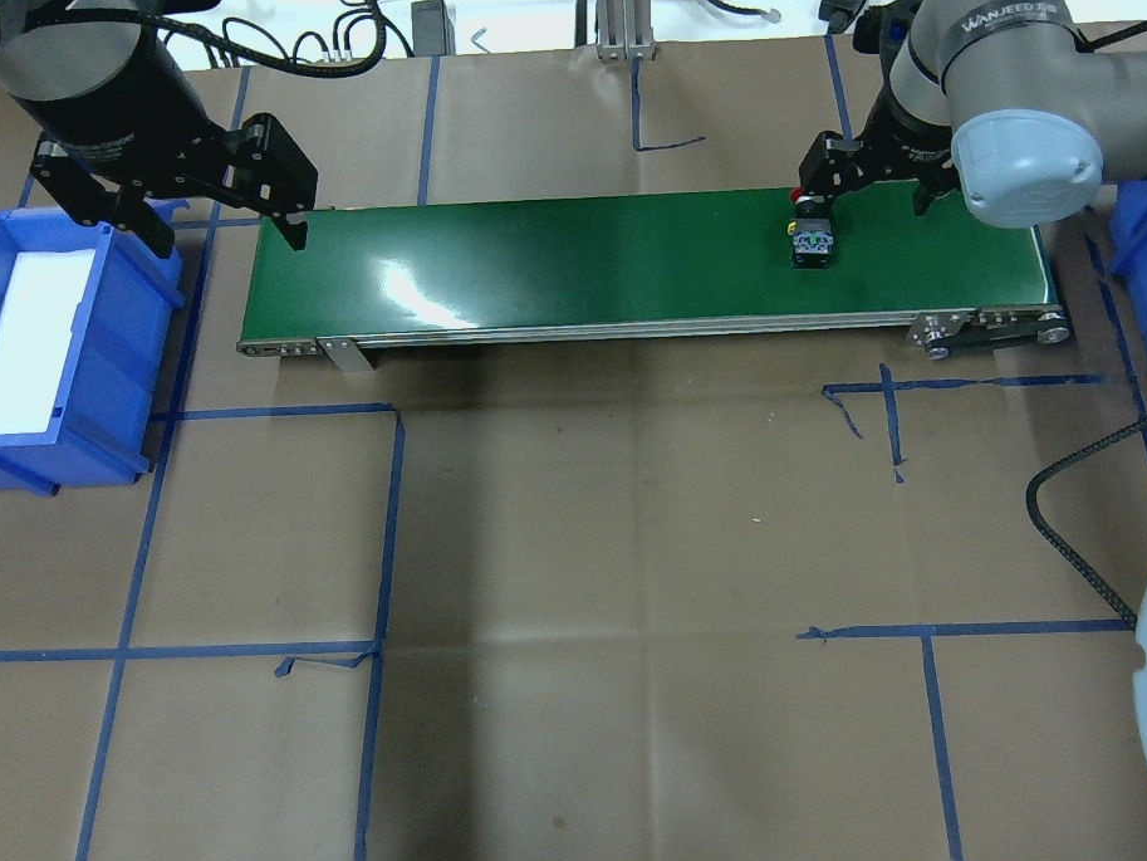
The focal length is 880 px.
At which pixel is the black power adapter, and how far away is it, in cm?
(434, 30), 121.0 cm
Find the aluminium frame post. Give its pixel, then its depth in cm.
(623, 4), 99.5 cm
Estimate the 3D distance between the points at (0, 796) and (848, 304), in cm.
87.6
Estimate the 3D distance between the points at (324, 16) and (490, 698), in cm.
96.9
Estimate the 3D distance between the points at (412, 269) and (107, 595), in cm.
42.3
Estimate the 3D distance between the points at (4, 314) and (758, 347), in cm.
79.7
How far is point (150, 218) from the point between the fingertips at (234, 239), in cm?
5.1
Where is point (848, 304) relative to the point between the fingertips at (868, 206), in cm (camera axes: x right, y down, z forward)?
-1.4, 8.9, 2.0
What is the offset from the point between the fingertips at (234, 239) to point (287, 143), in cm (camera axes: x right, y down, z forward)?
6.4, -4.1, -7.4
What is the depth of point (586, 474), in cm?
85.4
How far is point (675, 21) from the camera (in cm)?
120.7
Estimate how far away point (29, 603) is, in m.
0.832
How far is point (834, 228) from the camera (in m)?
0.861
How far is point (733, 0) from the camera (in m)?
1.212
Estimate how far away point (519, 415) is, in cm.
88.1
